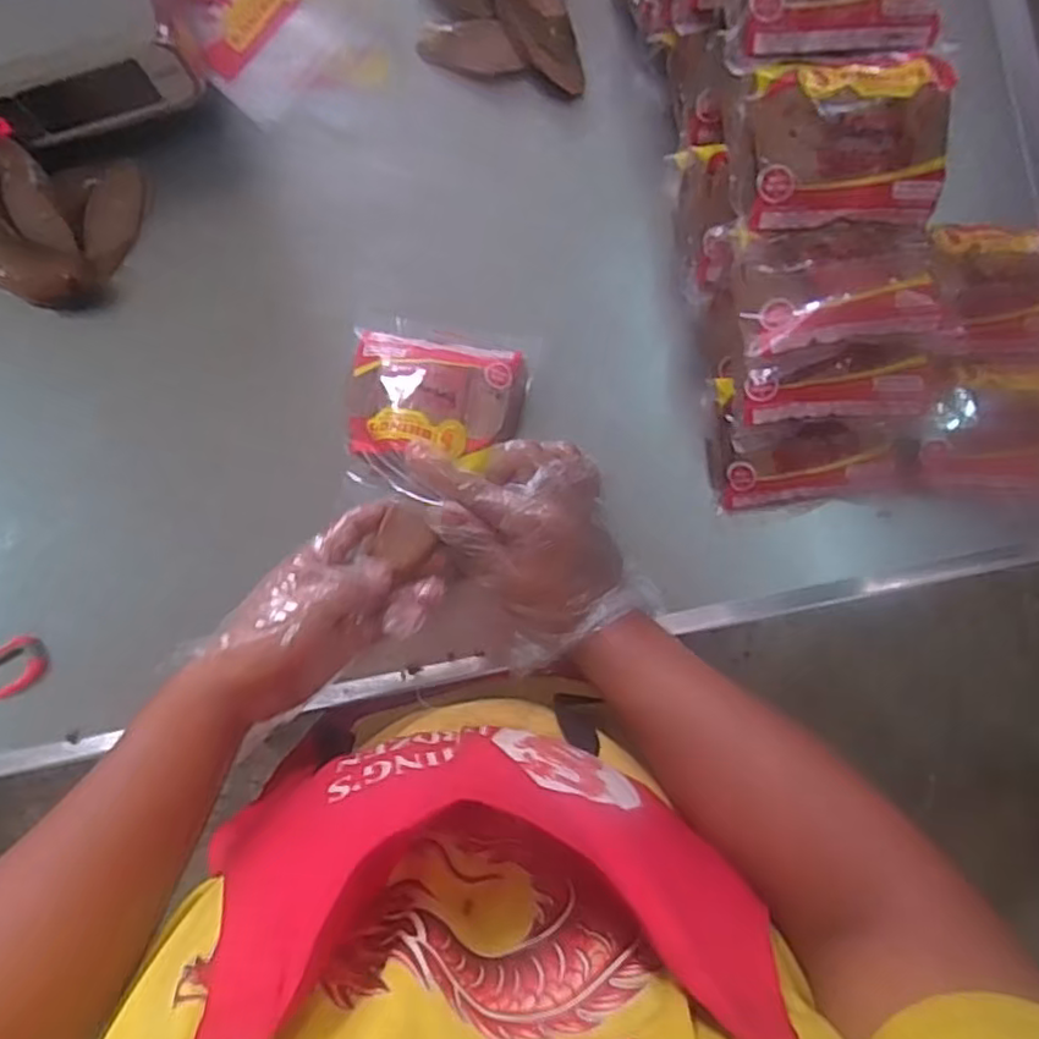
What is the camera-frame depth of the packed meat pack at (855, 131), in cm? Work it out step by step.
Edges: (727, 146), (948, 144)
Actual size across the line of sight: about 13.8 cm
Size in pixels = sqrt((948 - 727)^2 + (146 - 144)^2) = 221 px
Focal length: about 760 px
Distance = focal length * actual size / size in pixels = 760 * 13.8 / 221 = 47.5 cm
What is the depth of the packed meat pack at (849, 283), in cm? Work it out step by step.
Edges: (730, 297), (933, 265)
Actual size across the line of sight: about 13.3 cm
Size in pixels = sqrt((933 - 730)^2 + (297 - 265)^2) = 206 px
Distance = focal length * actual size / size in pixels = 760 * 13.3 / 206 = 49.1 cm
